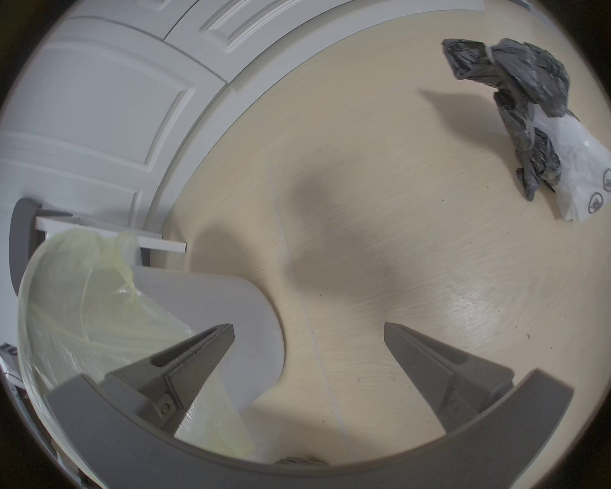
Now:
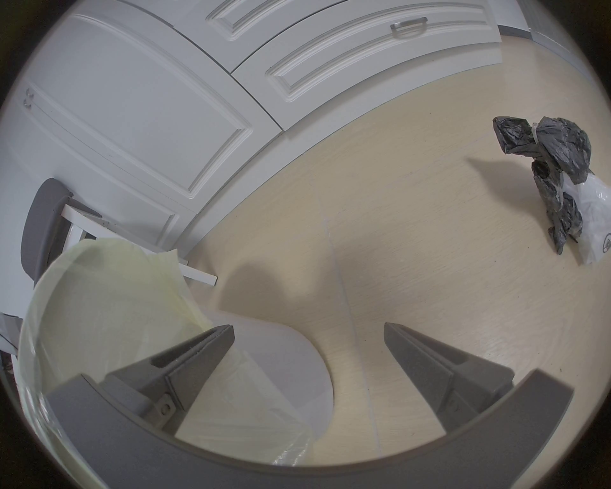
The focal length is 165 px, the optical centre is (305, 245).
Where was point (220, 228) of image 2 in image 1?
[184, 194]
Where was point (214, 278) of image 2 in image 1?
[184, 245]
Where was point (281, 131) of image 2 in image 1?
[225, 84]
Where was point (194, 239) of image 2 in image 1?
[163, 211]
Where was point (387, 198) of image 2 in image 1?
[327, 138]
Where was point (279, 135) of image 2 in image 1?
[224, 88]
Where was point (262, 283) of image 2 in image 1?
[220, 240]
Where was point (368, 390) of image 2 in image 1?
[312, 333]
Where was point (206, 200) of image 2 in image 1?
[164, 169]
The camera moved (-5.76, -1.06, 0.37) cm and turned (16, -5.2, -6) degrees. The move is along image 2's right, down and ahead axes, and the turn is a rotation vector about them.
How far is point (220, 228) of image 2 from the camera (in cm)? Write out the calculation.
Same point in image 1: (184, 194)
Lens distortion: too large to triangulate
Depth by eye ≈ 54.6 cm
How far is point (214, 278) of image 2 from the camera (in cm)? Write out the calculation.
Same point in image 1: (184, 245)
Lens distortion: too large to triangulate
Depth by eye ≈ 40.7 cm
